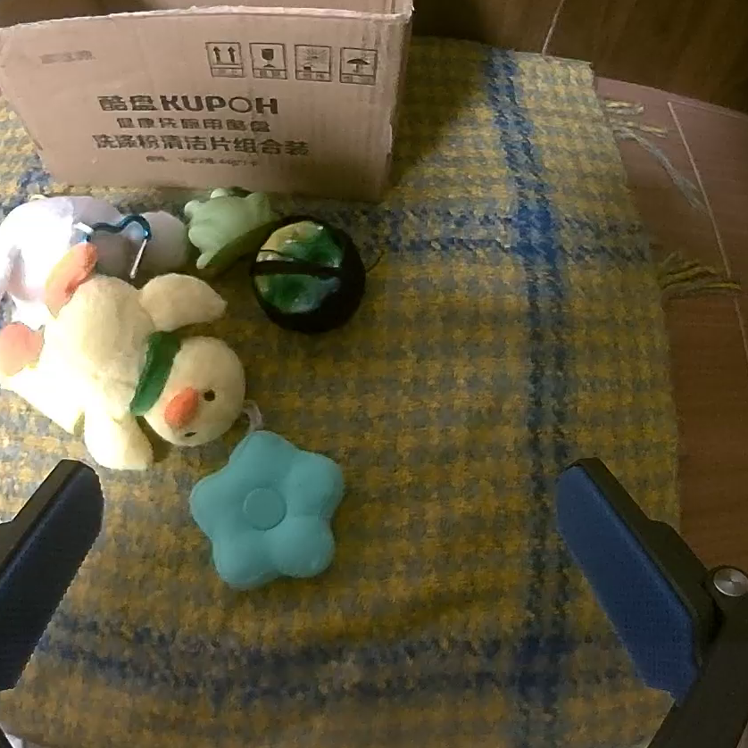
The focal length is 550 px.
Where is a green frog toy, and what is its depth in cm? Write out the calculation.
Pixel: (228, 223)
Edges: (190, 241), (271, 209)
Apparent size = √((271 - 190)² + (241 - 209)²) = 87 px
Actual size ≈ 5.1 cm
Distance = focal length · actual size / apparent size = 550 · 5.1 / 87 = 32.2 cm
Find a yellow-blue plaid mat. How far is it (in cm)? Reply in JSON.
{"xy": [455, 363], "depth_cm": 30.8}
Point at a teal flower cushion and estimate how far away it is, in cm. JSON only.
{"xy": [272, 518], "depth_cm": 23.9}
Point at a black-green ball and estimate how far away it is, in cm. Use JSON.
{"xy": [307, 273], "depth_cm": 29.6}
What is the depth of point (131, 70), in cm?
26.4
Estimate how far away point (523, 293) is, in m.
0.32
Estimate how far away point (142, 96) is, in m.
0.28
